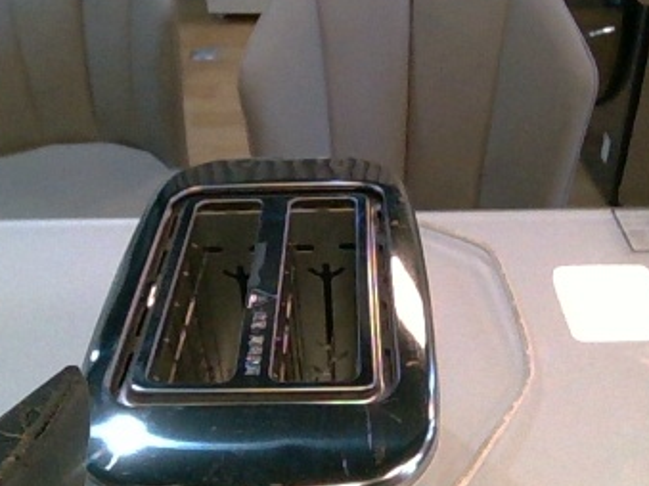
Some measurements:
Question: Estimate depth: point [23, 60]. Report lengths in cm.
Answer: I'd say 144.9 cm.

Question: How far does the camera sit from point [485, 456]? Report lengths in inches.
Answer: I'd estimate 20.5 in.

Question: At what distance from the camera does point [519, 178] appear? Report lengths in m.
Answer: I'd estimate 1.117 m.

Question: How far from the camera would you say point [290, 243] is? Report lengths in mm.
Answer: I'd say 413 mm.

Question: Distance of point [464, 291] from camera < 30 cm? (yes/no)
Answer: no

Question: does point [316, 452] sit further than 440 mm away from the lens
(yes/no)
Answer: no

